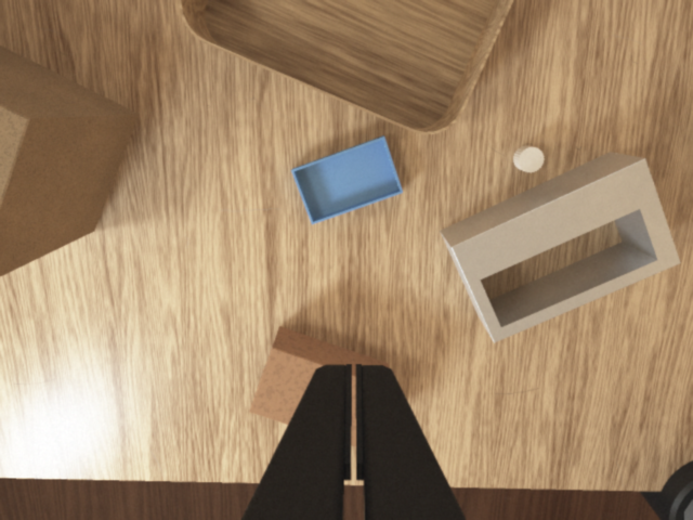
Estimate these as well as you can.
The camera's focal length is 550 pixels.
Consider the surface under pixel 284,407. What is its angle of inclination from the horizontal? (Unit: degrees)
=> 0 deg.
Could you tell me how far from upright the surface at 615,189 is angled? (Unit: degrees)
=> 90 deg.
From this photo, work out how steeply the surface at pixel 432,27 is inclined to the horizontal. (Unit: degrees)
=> 0 deg.
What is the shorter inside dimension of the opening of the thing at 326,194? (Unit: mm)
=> 38 millimeters.
